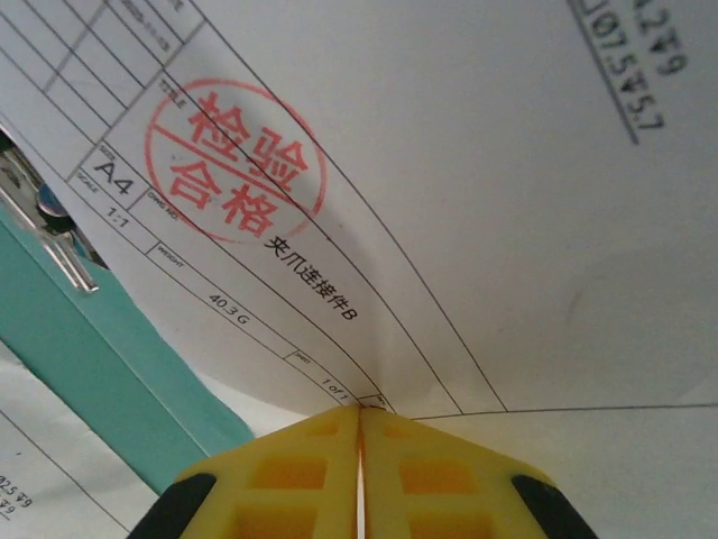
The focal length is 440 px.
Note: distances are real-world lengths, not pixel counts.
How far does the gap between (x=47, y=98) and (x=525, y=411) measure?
0.097 meters

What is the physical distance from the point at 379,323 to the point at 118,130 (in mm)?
54

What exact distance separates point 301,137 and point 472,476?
56mm

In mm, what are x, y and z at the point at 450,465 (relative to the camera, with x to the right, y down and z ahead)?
(15, 31, 70)

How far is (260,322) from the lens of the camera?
0.273 ft

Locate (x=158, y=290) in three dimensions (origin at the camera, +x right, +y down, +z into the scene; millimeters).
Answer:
(-38, 4, 84)

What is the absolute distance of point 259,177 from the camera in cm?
6.9

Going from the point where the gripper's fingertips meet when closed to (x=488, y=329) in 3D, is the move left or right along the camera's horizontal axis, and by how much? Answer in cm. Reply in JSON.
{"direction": "right", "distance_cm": 2.0}

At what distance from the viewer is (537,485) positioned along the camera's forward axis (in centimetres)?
6.1

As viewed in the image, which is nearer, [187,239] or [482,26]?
[482,26]

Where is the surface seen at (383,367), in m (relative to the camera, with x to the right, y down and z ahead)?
(0.005, 0.019, 0.086)

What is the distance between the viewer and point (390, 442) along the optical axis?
0.241 feet

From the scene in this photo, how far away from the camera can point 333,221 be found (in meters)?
0.070

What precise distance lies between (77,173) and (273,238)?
0.037 meters

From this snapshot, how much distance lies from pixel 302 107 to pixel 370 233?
0.069ft

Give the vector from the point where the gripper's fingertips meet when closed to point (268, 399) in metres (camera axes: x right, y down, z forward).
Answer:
(-0.021, -0.005, 0.002)

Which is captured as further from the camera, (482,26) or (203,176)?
(203,176)

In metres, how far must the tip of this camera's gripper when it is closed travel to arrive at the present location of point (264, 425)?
0.025

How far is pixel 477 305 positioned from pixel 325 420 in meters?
0.036

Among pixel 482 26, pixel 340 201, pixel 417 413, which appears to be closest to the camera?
pixel 482 26

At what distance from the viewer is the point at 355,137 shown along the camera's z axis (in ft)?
0.198

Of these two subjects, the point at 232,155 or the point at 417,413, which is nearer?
the point at 232,155

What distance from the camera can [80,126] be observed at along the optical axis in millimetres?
72

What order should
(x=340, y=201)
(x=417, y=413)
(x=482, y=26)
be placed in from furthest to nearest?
1. (x=417, y=413)
2. (x=340, y=201)
3. (x=482, y=26)

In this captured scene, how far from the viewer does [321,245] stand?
0.239ft

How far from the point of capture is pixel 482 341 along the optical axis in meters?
0.074

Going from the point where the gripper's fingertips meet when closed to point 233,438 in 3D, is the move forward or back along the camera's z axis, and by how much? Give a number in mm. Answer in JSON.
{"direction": "forward", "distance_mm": 38}
